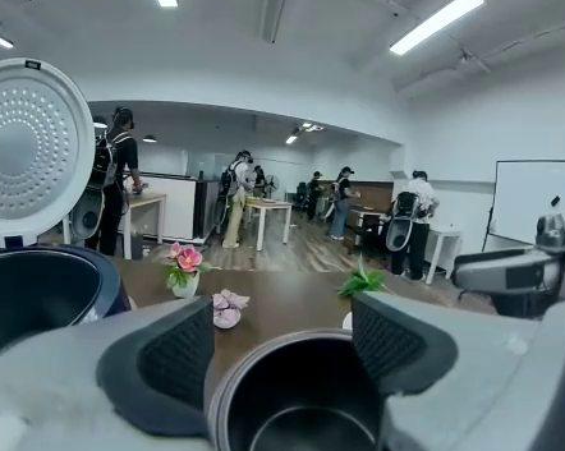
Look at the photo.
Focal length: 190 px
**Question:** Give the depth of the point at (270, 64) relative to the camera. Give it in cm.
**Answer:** Roughly 229.9 cm.

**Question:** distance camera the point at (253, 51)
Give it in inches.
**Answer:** Its depth is about 86.4 in.

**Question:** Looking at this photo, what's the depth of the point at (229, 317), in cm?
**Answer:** 36.8 cm, roughly.

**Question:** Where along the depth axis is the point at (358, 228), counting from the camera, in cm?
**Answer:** The depth is 352.8 cm.

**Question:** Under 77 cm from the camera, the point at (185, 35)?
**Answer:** No

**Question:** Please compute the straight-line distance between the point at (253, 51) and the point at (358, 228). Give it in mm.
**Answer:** Best guess: 3521 mm.

